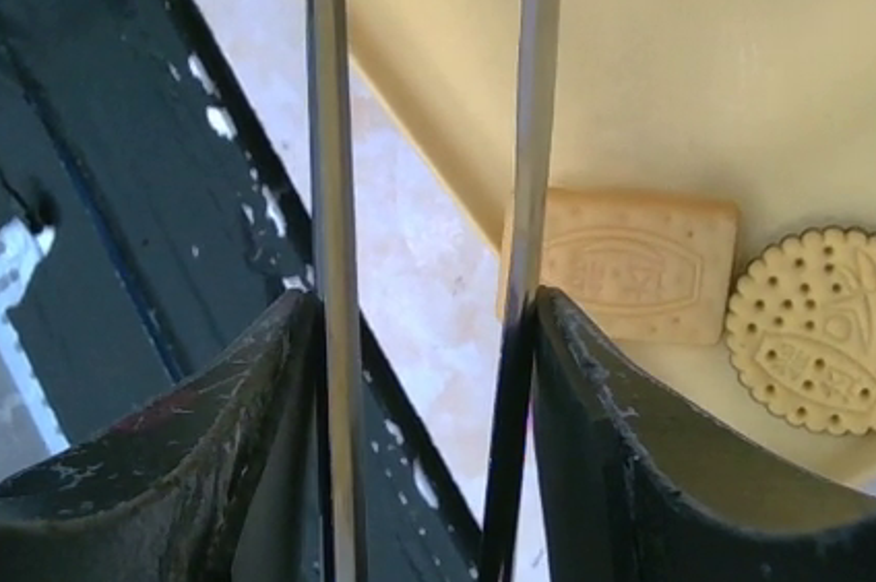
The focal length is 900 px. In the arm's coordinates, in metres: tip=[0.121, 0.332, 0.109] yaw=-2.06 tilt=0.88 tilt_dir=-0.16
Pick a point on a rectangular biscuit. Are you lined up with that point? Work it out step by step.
Rectangular biscuit: pixel (637, 244)
Spot straight below the gripper: (544, 253)
Error right in the image ≈ 0.021 m
Error up in the image ≈ 0.002 m
Image right, in the arm's axes = (cos(yaw), sin(yaw)) = (cos(-2.06), sin(-2.06)) = (-0.470, -0.883)
Image up, in the arm's axes = (-sin(yaw), cos(yaw)) = (0.883, -0.470)
Move = error right * image right + error up * image up = 0.021 * (-0.470, -0.883) + 0.002 * (0.883, -0.470) = (-0.008, -0.019) m
New position = tip + move = (0.121, 0.332) + (-0.008, -0.019) = (0.113, 0.313) m
Distance to move = sqrt((-0.008)^2 + (-0.019)^2) = 0.021 m
Lined up (within 0.02 m)? 0.021 >= 0.02, so no
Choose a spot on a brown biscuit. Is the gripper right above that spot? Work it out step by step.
Brown biscuit: pixel (837, 312)
Spot straight below the gripper: (544, 253)
Error right in the image ≈ 0.067 m
Error up in the image ≈ -0.012 m
Image right, in the arm's axes = (cos(yaw), sin(yaw)) = (cos(-2.06), sin(-2.06)) = (-0.470, -0.883)
Image up, in the arm's axes = (-sin(yaw), cos(yaw)) = (0.883, -0.470)
Move = error right * image right + error up * image up = 0.067 * (-0.470, -0.883) + (-0.012) * (0.883, -0.470) = (-0.042, -0.054) m
New position = tip + move = (0.121, 0.332) + (-0.042, -0.054) = (0.079, 0.278) m
Distance to move = sqrt((-0.042)^2 + (-0.054)^2) = 0.068 m
Lined up (within 0.02 m)? 0.068 >= 0.02, so no
